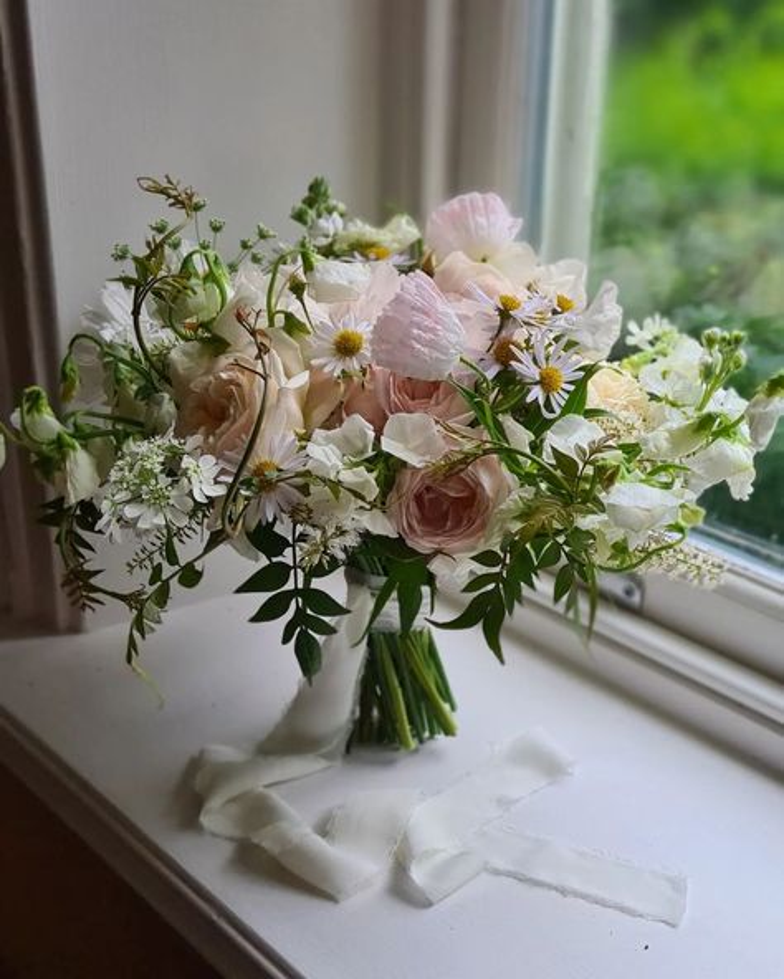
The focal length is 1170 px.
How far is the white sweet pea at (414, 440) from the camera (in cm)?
68.9
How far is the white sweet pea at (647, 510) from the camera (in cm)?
66.2
